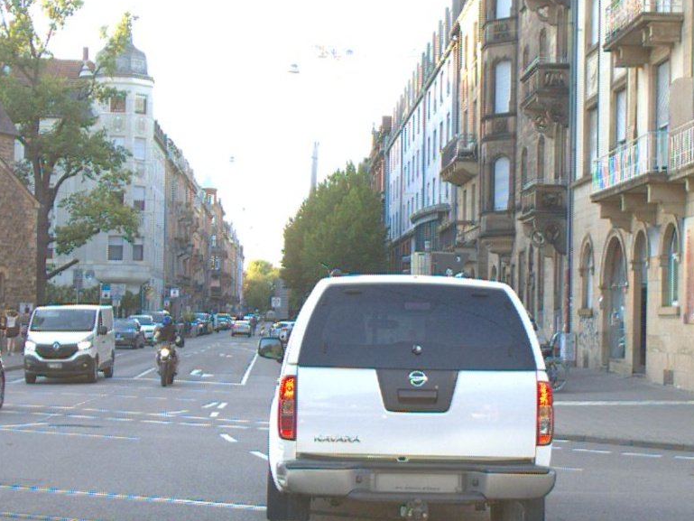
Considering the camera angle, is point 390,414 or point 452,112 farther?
point 452,112

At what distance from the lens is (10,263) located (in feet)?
241

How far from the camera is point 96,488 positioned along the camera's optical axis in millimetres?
13315

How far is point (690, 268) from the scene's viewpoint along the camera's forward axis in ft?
105

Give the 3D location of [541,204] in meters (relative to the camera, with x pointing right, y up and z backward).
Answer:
(6.11, 1.69, -46.14)

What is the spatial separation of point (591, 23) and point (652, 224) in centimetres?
1068

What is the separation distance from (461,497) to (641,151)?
29154mm

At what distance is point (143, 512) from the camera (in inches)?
448

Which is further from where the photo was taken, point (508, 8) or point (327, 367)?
point (508, 8)

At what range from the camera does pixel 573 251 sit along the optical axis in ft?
147

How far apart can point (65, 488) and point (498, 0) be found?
154 ft

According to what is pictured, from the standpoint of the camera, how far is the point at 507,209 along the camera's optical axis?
187 ft

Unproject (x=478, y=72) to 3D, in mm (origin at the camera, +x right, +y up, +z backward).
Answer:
(5867, 7961, -65378)

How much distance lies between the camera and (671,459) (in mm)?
19601

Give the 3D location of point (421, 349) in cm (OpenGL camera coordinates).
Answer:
(45, -52, -882)

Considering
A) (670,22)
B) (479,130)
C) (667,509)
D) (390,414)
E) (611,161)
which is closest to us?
(390,414)

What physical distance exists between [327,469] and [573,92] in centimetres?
3784

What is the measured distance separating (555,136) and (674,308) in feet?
53.4

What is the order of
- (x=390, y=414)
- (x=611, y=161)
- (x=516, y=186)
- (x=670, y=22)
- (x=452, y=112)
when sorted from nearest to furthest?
1. (x=390, y=414)
2. (x=670, y=22)
3. (x=611, y=161)
4. (x=516, y=186)
5. (x=452, y=112)

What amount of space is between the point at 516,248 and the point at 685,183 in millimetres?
24090

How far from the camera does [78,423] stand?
2256 cm

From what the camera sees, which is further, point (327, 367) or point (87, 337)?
point (87, 337)

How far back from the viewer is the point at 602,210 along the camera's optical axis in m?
37.5
